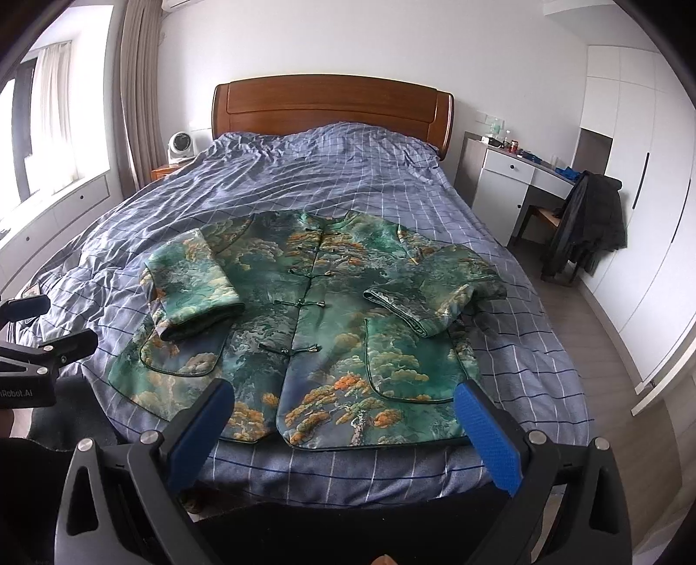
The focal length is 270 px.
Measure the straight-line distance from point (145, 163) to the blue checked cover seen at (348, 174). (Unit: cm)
That's roughly 201.9 cm.
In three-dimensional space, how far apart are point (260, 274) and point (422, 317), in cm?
That's roughly 29.6 cm.
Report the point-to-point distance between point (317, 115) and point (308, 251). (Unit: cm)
roughly 164.0 cm
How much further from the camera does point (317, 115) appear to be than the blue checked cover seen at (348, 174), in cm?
Point (317, 115) is farther by 45.9 cm.
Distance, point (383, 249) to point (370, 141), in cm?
121.9 cm
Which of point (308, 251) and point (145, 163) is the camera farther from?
Point (145, 163) is further away.
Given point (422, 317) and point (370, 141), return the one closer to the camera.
Point (422, 317) sits closer.
